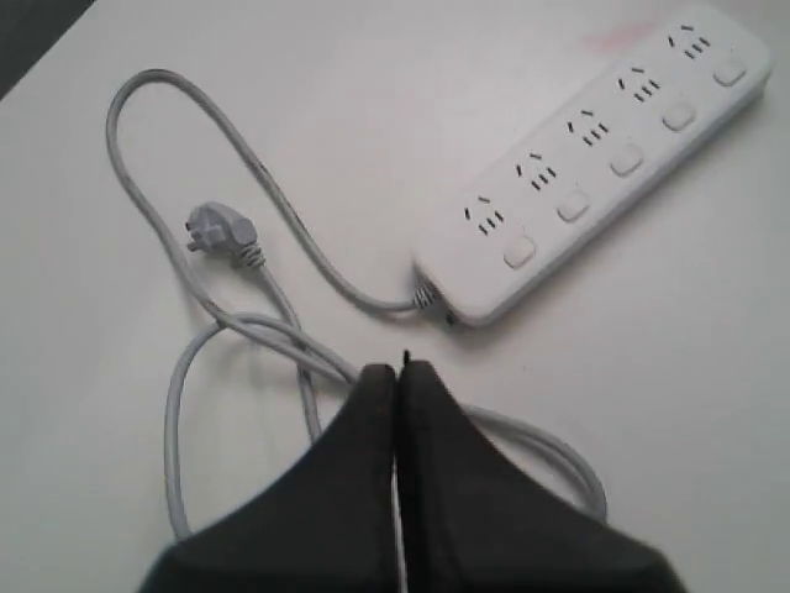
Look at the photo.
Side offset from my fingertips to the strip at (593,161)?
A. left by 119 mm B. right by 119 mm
B
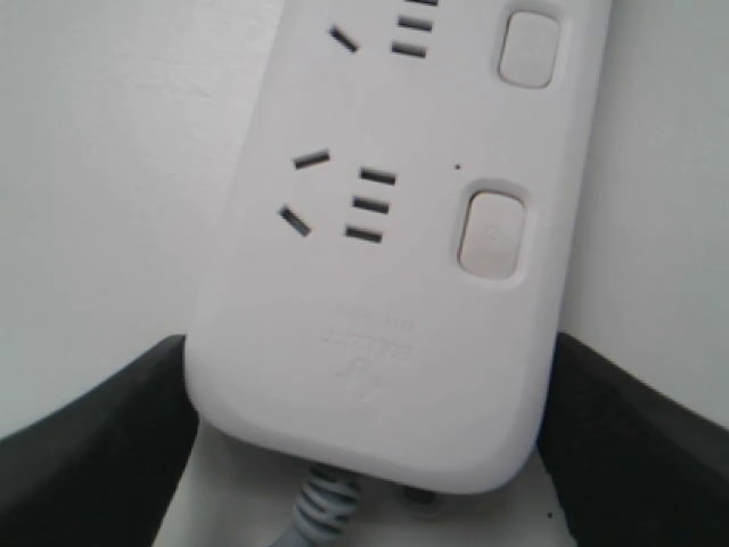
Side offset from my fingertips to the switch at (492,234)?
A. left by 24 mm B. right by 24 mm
B
